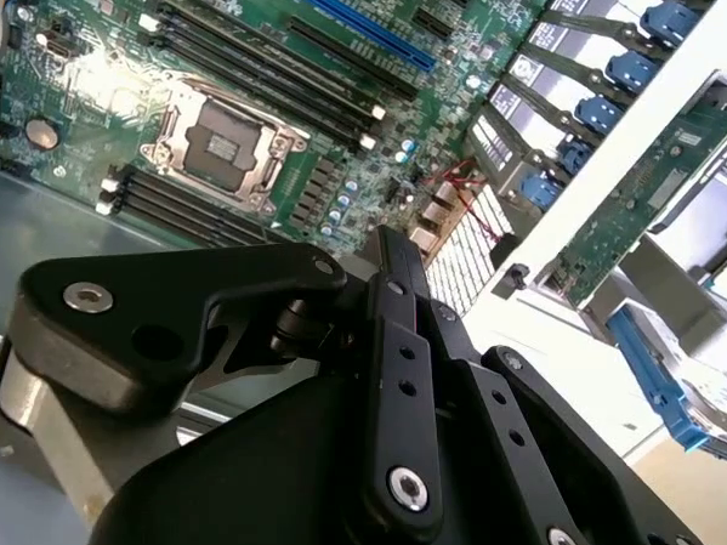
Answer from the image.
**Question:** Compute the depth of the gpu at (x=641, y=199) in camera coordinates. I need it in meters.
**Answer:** Close to 0.310 m.

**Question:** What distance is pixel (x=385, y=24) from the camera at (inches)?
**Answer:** Depth: 11.6 in.

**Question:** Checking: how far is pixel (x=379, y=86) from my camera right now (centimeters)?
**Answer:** Roughly 31.2 cm.

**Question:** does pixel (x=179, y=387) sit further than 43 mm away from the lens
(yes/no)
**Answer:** yes

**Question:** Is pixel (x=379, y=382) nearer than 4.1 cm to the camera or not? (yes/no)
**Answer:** no

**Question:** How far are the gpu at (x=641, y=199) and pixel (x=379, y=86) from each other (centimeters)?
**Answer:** Just about 18.7 cm.

